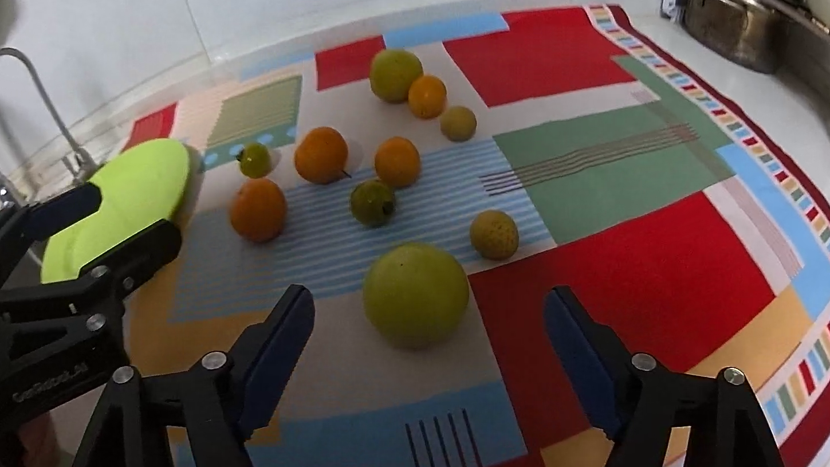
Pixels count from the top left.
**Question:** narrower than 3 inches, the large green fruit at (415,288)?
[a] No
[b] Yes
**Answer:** b

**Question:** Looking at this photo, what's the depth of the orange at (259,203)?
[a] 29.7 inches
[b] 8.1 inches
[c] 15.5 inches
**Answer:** b

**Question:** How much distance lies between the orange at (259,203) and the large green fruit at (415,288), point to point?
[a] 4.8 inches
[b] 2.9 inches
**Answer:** a

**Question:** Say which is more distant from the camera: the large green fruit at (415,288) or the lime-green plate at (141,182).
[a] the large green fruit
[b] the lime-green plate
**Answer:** b

